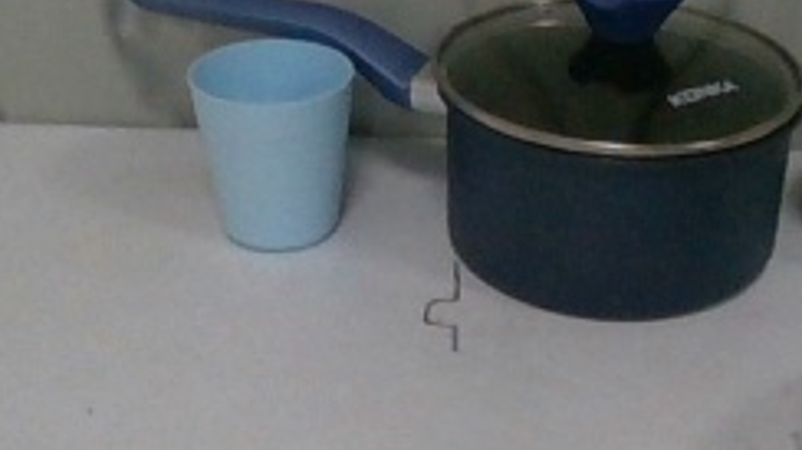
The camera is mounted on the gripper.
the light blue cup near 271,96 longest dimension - 10.3 cm
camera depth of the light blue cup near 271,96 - 64.0 cm
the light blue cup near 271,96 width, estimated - 6.3 cm
